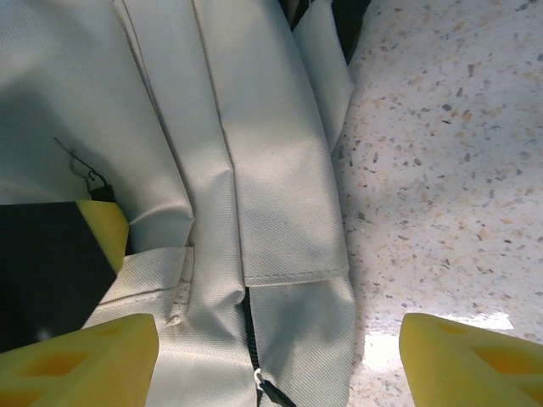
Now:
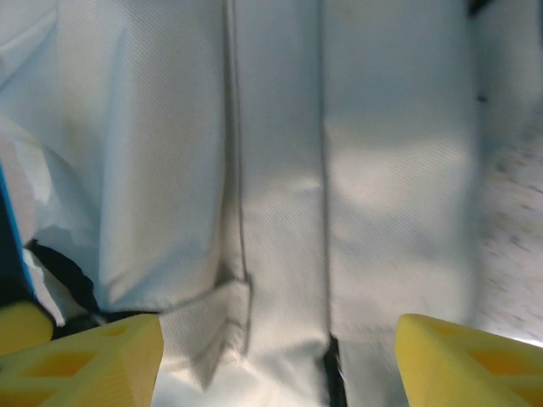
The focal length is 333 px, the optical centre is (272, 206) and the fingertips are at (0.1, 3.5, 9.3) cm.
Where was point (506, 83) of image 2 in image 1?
[326, 83]
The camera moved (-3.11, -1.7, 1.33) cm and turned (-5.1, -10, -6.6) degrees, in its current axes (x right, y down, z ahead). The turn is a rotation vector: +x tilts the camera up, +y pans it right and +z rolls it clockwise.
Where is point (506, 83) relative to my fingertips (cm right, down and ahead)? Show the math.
Same point in image 1: (326, 83)
Lens distortion: small
Without the rotation = (326, 83) rotated by (5.1, 10, 6.6) degrees = (409, 52)
Disparity in x = 409 − 506 = -97 px
Pixels from centre = 409 − 272 = 137 px
Depth = (focal length × move right − pixels from centre × move ahead) ÷ disparity = (333 × (-3.11) − 137 × 1.33) ÷ (-97) = (-1035.63 − 182.21) ÷ (-97) = -1217.84 ÷ (-97) = 12.6 cm
Right of the camera = (x − centre x) × depth ÷ focal length = (506 − 272) × 12.6 ÷ 333 = 8.9 cm
Down from the camera = (y − centre y) × depth ÷ focal length = (83 − 206) × 12.6 ÷ 333 = -4.7 cm
From the fingertips = (right, down, depth) − fingertips = (8.9, -4.7, 12.6) − (0.1, 3.5, 9.3) = (8.8, -8.2, 3.3) cm
If I closed now, would that point be between the fingertips? no
